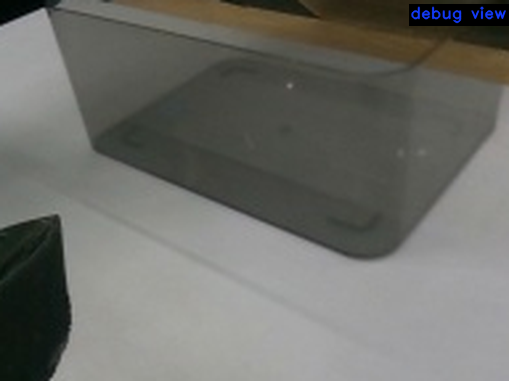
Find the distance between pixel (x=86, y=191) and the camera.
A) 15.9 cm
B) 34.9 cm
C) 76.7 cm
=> B)
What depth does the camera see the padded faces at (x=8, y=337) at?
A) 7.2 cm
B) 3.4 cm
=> A)
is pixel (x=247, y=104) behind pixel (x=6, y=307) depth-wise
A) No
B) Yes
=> B)
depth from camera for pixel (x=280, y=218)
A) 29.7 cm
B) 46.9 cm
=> A)
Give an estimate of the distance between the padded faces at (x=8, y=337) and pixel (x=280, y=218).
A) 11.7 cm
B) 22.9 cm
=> B)
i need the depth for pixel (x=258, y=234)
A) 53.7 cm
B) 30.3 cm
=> B)
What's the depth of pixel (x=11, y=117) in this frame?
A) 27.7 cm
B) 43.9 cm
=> B)
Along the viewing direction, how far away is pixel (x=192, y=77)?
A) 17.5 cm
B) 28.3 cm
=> B)
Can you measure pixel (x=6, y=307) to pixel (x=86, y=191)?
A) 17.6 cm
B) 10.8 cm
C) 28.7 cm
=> C)
